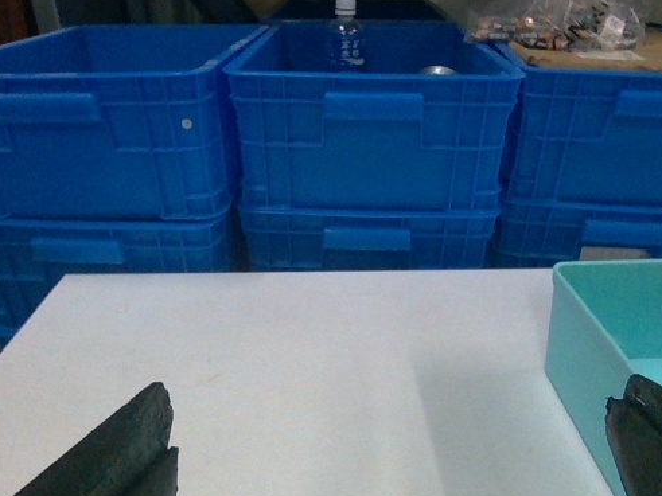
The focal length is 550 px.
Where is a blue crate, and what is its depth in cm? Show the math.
Pixel: (389, 139)
Endpoints: (238, 116), (507, 116)
Size in pixels = 507 - 238 = 269 px
Physical size ≈ 28.4 cm
Distance from the camera = focal length * physical size / size in pixels = 550 * 28.4 / 269 = 58.1 cm
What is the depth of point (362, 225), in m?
0.63
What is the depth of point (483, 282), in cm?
59.0
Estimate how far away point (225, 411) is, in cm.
42.7
